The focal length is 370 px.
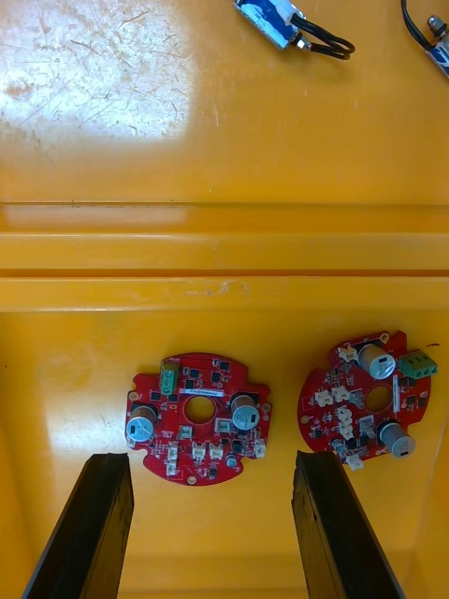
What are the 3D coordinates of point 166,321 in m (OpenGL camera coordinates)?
(-0.029, -0.019, -0.222)

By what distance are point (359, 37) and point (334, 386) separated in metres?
0.187

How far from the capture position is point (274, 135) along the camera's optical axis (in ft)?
0.626

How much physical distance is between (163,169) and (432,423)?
9.49 inches

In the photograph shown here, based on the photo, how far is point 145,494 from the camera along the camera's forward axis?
0.865ft

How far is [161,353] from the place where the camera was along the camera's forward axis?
0.229m

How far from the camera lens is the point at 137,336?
0.738ft

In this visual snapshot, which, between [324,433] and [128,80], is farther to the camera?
[324,433]

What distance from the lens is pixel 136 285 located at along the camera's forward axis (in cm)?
14.8

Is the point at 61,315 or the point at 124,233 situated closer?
the point at 124,233

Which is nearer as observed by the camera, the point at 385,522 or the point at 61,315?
the point at 61,315

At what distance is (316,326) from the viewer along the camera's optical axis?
0.224m

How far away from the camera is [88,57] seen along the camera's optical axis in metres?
0.178

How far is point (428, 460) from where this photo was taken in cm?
26.0

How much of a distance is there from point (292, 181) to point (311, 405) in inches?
5.26

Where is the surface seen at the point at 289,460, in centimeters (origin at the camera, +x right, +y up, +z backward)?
(5.2, -11.9, -25.5)

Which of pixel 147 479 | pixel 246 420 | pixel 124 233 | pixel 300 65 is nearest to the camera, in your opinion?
pixel 124 233

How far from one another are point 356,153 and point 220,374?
5.86 inches

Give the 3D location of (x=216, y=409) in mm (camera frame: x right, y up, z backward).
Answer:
(1, -76, -234)

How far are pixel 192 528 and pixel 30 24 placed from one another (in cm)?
33.0

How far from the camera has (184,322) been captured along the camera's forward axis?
0.222 m

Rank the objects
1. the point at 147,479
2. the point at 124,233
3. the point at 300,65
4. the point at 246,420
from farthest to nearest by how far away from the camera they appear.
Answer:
the point at 147,479 → the point at 246,420 → the point at 300,65 → the point at 124,233

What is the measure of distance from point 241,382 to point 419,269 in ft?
0.412
